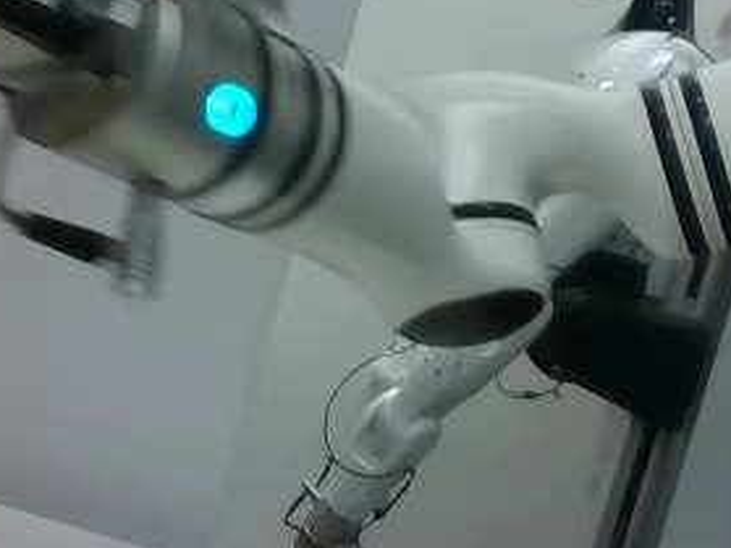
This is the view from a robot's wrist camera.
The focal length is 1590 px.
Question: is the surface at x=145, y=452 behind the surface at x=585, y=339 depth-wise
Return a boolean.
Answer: False

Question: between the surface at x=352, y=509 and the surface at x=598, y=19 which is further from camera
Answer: The surface at x=598, y=19.

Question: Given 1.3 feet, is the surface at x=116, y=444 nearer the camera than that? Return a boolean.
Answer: False

